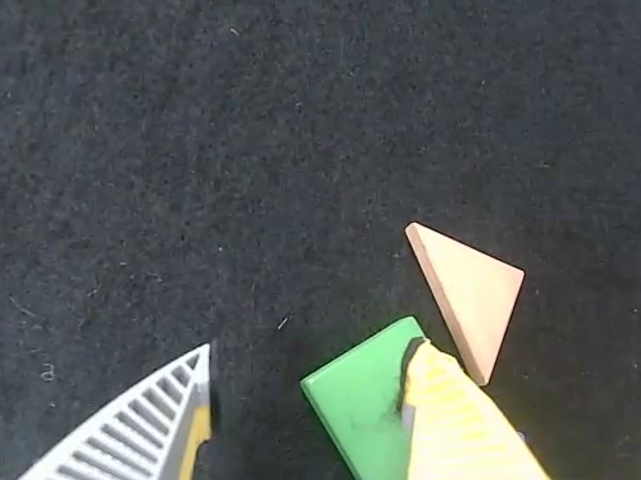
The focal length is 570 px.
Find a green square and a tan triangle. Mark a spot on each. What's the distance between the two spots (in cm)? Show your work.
Green square: pixel (355, 414), depth ~ 14.4 cm
Tan triangle: pixel (471, 295), depth ~ 16.4 cm
Difference in the image plane ~ 4.7 cm
Depth difference = 16.4 - 14.4 = 2.0 cm
Straight-line distance = sqrt(difference in the image plane**2 + depth difference**2) = sqrt(4.7**2 + 2.0**2) = 5.1 cm
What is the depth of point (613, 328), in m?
0.168
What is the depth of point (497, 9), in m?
0.187
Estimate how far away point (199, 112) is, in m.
0.171
